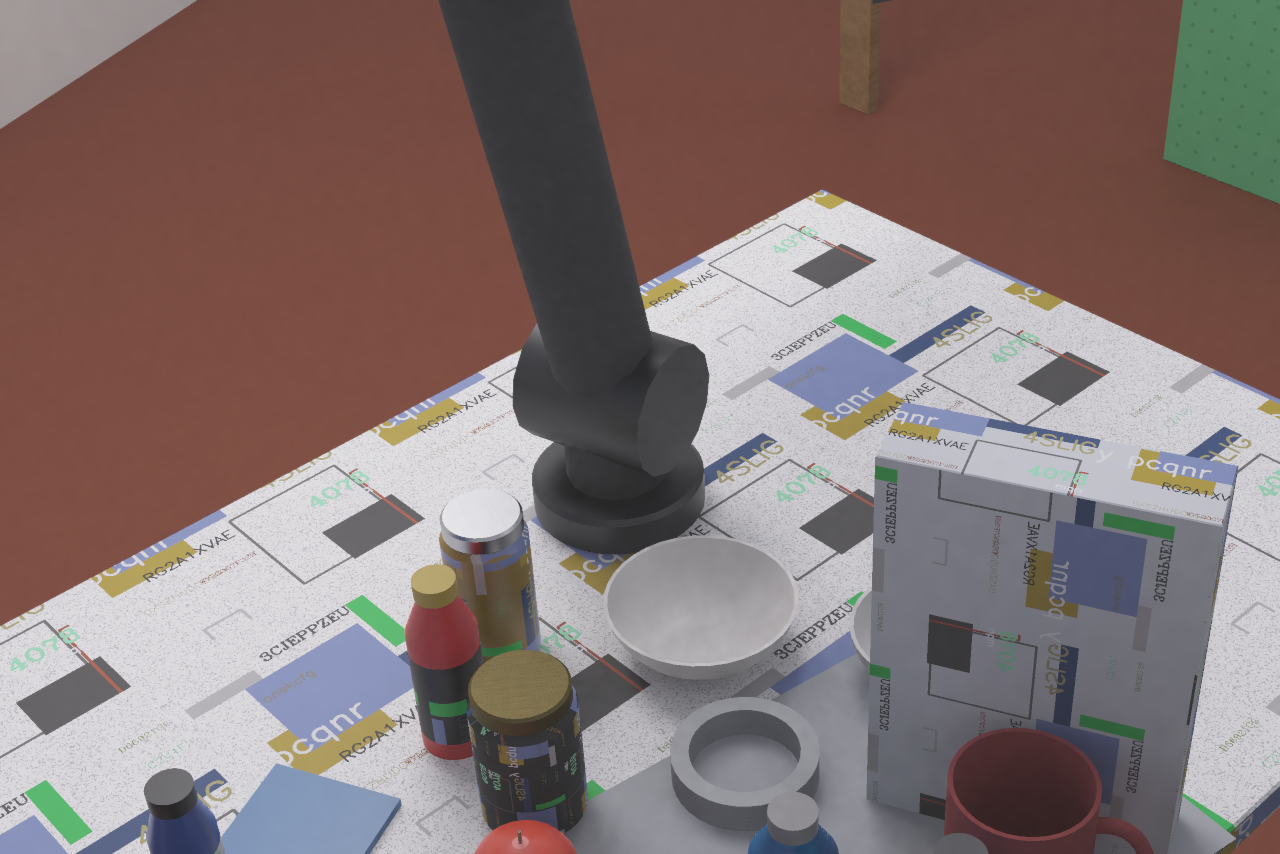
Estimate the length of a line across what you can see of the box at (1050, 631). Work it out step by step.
Actual span: about 19.9 cm
Edges: (871, 601), (1205, 658)
Span in the image = sqrt((1205 - 871)^2 + (658 - 601)^2) = 339 px
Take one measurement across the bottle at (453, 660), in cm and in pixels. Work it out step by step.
Actual span: about 4.8 cm
Edges: (410, 668), (481, 656)
Span in the image = sqrt((481 - 410)^2 + (668 - 656)^2) = 72 px
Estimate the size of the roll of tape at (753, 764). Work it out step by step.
Actual span: about 9.9 cm
Edges: (671, 764), (818, 764)
Span in the image = 818 - 671 = 147 px
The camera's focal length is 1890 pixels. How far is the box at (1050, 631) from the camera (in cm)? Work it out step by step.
Depth = focal length * actual span / span in the image = 1890 * 19.9 / 339 = 110.9 cm
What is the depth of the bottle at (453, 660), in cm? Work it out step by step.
Depth = focal length * actual span / span in the image = 1890 * 4.8 / 72 = 126.0 cm
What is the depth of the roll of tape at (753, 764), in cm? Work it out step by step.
Depth = focal length * actual span / span in the image = 1890 * 9.9 / 147 = 127.3 cm
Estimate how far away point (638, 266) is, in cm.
363.6
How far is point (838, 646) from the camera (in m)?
1.395
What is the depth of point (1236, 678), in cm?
134.7
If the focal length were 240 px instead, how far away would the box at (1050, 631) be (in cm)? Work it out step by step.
Depth = focal length * actual span / span in the image = 240 * 19.9 / 339 = 14.1 cm
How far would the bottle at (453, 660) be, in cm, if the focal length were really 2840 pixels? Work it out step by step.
Depth = focal length * actual span / span in the image = 2840 * 4.8 / 72 = 189.3 cm
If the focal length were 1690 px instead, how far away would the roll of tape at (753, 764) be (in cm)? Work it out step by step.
Depth = focal length * actual span / span in the image = 1690 * 9.9 / 147 = 113.8 cm
